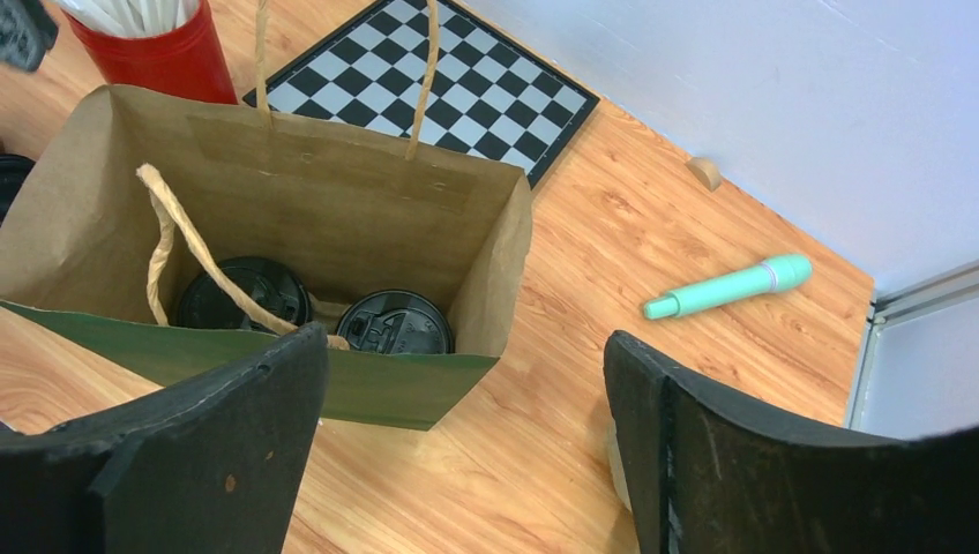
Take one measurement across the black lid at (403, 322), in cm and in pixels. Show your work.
Actual span ~ 7.9 cm
Edge pixels: (339, 322), (446, 322)
Span in pixels = 446 - 339 = 107 px
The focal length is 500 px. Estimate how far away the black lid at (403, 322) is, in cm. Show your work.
Distance = focal length * actual span / span in pixels = 500 * 7.9 / 107 = 36.9 cm
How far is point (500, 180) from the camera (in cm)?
28.0
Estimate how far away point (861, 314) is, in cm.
65.5
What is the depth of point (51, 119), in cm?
50.2
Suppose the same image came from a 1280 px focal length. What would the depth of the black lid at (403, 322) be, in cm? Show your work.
Distance = focal length * actual span / span in pixels = 1280 * 7.9 / 107 = 94.5 cm
